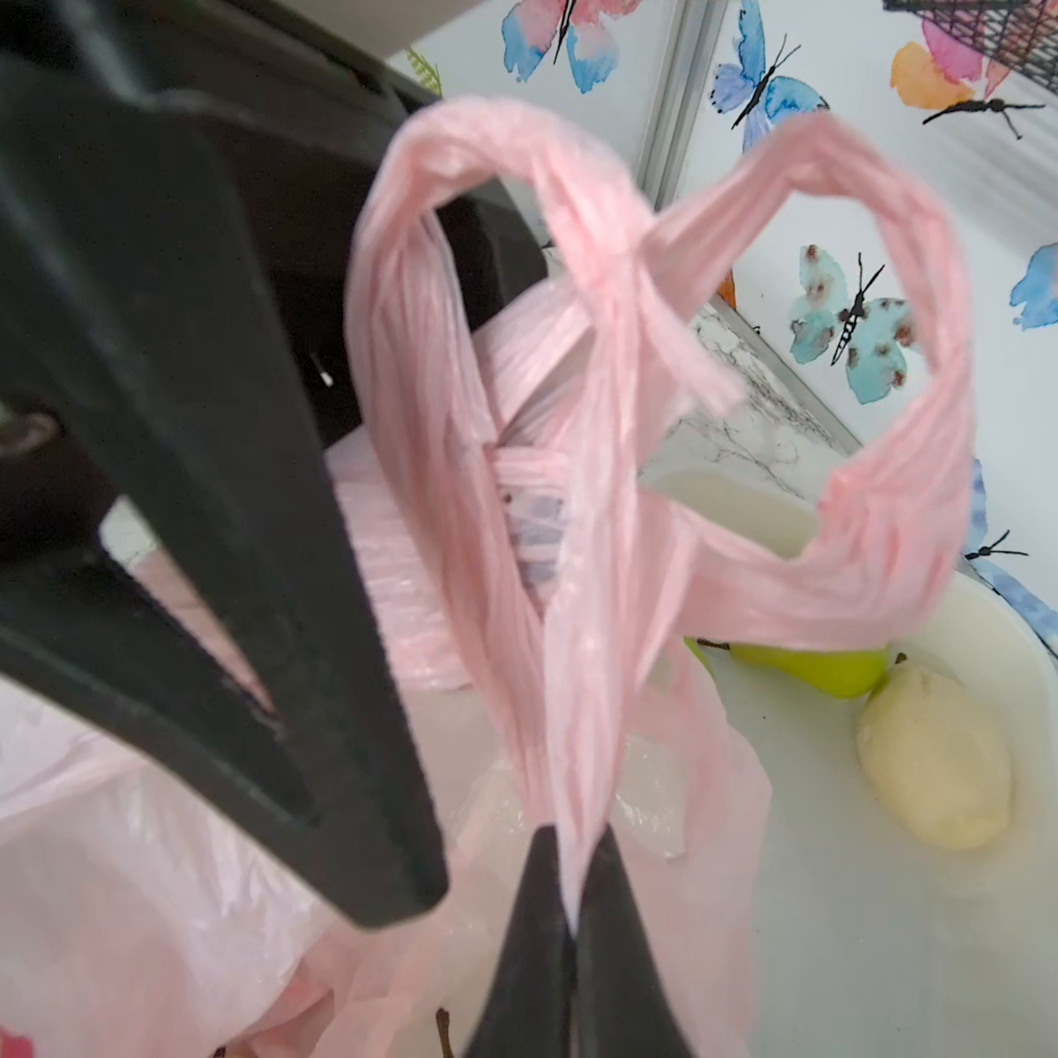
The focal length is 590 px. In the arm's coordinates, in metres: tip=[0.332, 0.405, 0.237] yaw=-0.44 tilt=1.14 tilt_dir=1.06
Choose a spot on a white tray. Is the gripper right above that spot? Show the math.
White tray: pixel (897, 914)
Where the gripper would land: (475, 969)
Gap right in the picture ≈ 0.213 m
Gap up in the picture ≈ 0.026 m
Picture right, in the arm's axes = (cos(yaw), sin(yaw)) = (cos(-0.44), sin(-0.44)) = (0.905, -0.426)
Picture up, in the arm's axes = (-sin(yaw), cos(yaw)) = (0.426, 0.905)
Move = gap right × picture right + gap up × picture up = 0.213 × (0.905, -0.426) + 0.026 × (0.426, 0.905) = (0.204, -0.067) m
New position = tip + move = (0.332, 0.405) + (0.204, -0.067) = (0.536, 0.338) m
Length of the move = √(0.204² + (-0.067)²) = 0.215 m
Lined up (within 0.02 m)? 0.215 ≥ 0.02, so no
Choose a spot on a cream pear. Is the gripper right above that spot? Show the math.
Cream pear: pixel (933, 769)
Where the gripper would land: (475, 969)
Gap right in the picture ≈ 0.208 m
Gap up in the picture ≈ 0.076 m
Picture right, in the arm's axes = (cos(yaw), sin(yaw)) = (cos(-0.44), sin(-0.44)) = (0.905, -0.426)
Picture up, in the arm's axes = (-sin(yaw), cos(yaw)) = (0.426, 0.905)
Move = gap right × picture right + gap up × picture up = 0.208 × (0.905, -0.426) + 0.076 × (0.426, 0.905) = (0.221, -0.020) m
New position = tip + move = (0.332, 0.405) + (0.221, -0.020) = (0.553, 0.385) m
Length of the move = √(0.221² + (-0.020)²) = 0.222 m
Lined up (within 0.02 m)? 0.222 ≥ 0.02, so no
